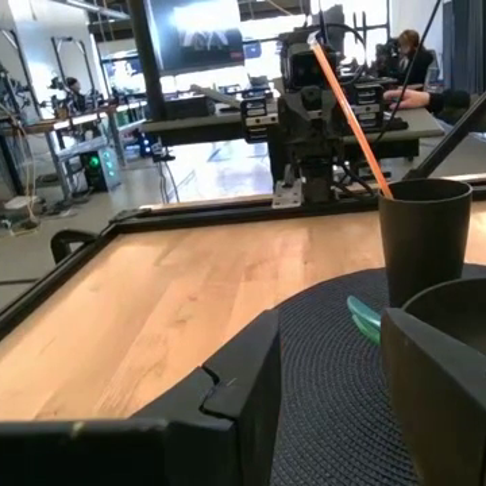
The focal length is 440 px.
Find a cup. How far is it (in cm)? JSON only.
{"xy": [425, 215], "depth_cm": 33.8}
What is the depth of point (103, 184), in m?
5.065
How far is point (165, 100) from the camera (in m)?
1.190
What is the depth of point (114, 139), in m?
5.241
